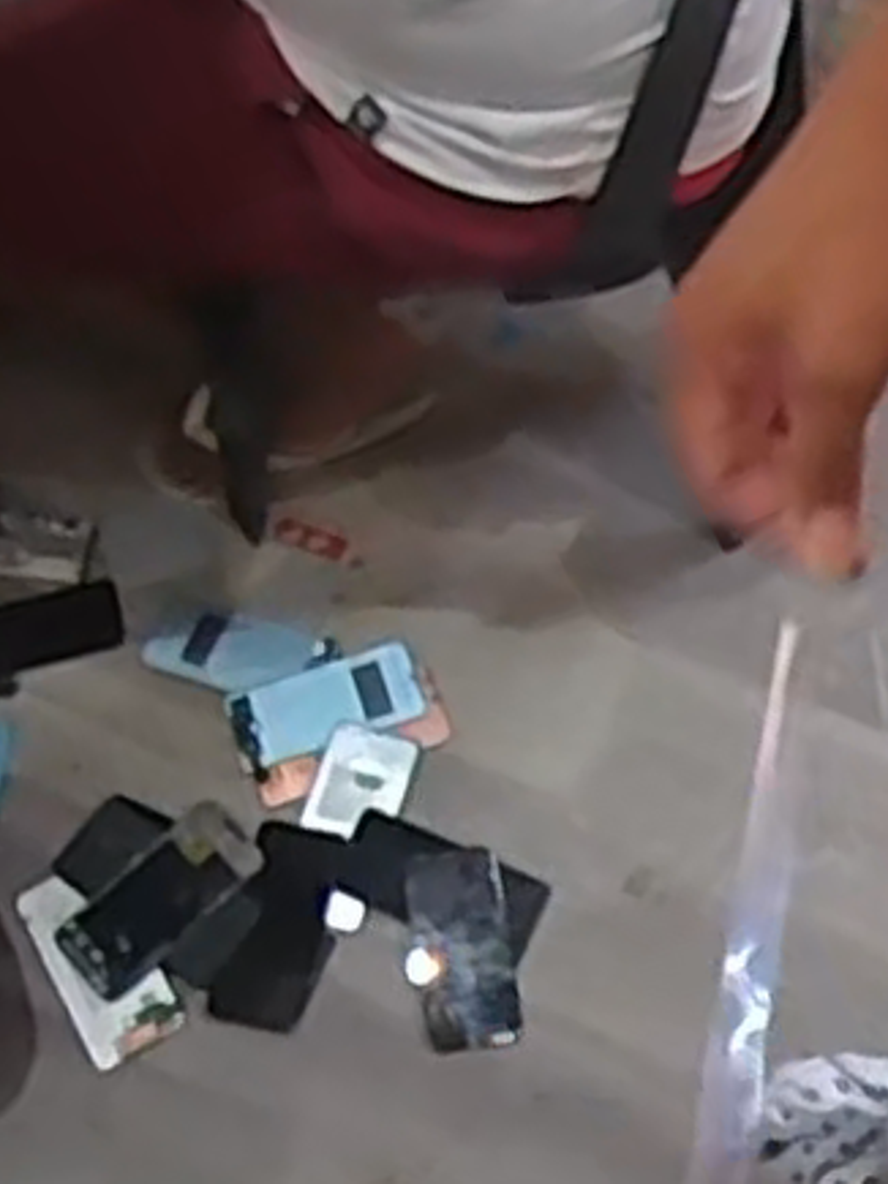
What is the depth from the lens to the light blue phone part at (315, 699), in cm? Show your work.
Edge pixels: (235, 738), (418, 675)
Physical size across the line of sight ≈ 15.9 cm
Apparent size = √((418 − 235)² + (738 − 675)²) = 194 px
Focal length ≈ 1750 px
Distance = focal length × physical size / apparent size = 1750 × 15.9 / 194 = 143.4 cm
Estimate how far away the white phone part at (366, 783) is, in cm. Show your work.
Edge pixels: (383, 732), (344, 839)
Physical size across the line of sight ≈ 9.1 cm
Apparent size = √((383 − 344)² + (839 − 732)²) = 114 px
Distance = focal length × physical size / apparent size = 1750 × 9.1 / 114 = 139.7 cm
